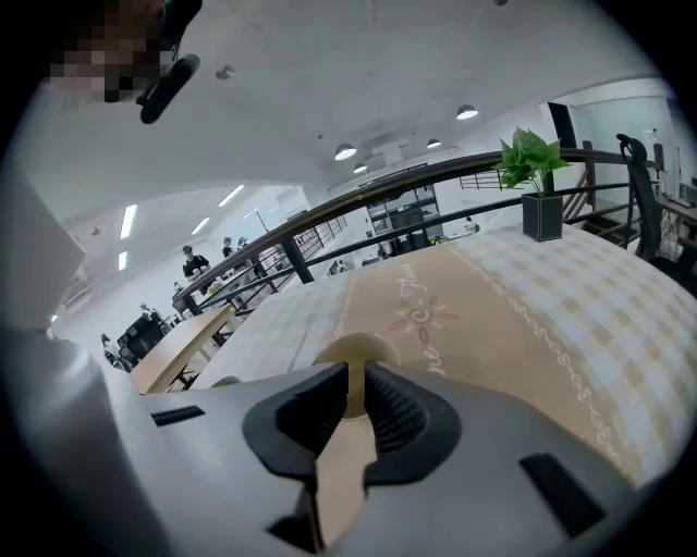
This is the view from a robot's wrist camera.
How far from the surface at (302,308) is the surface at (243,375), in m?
That's roughly 0.243 meters.
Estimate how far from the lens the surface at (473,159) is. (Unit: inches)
Approximately 18.6 inches.
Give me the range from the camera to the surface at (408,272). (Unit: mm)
435 millimeters or so.
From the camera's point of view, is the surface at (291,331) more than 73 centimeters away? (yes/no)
No
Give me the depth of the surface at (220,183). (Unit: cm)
188.7 centimeters, roughly.
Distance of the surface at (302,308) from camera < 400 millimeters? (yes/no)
No
